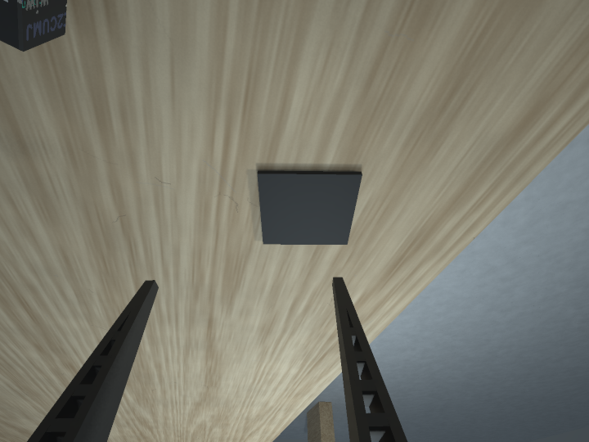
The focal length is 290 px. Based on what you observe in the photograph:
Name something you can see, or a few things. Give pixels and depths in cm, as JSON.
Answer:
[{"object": "tile", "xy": [307, 206], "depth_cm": 18.2}]

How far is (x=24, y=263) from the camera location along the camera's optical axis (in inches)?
8.74

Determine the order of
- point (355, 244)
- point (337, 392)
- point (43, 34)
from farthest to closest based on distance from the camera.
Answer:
point (337, 392)
point (355, 244)
point (43, 34)

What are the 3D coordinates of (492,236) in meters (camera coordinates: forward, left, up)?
(1.169, -0.789, -0.060)

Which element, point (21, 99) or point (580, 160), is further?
point (580, 160)

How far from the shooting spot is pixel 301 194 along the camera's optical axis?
175 millimetres

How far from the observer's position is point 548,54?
0.127 m

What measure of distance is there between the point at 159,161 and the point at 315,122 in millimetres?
88

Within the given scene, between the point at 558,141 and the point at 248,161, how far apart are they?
6.54 inches

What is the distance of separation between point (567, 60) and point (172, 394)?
0.547 m

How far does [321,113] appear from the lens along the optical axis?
14.4 centimetres

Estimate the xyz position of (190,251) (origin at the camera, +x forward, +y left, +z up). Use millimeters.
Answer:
(215, 76, -22)

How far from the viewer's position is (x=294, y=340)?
31.9 centimetres

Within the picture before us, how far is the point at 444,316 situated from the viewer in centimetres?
161.0

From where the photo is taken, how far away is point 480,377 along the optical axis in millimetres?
2281

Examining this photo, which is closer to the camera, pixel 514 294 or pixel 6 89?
pixel 6 89

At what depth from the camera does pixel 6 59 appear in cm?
12.6

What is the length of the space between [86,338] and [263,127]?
311 millimetres
